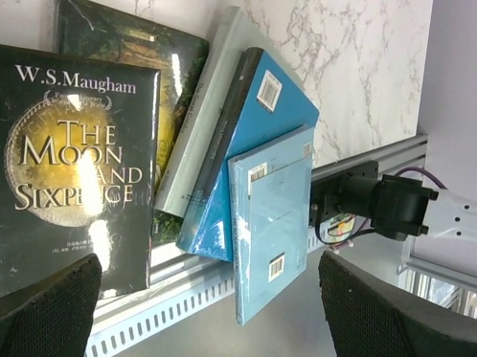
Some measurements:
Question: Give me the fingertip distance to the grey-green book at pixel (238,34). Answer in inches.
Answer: 12 inches

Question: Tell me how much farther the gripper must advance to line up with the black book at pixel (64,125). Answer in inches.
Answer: 6 inches

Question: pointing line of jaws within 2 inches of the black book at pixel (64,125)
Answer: no

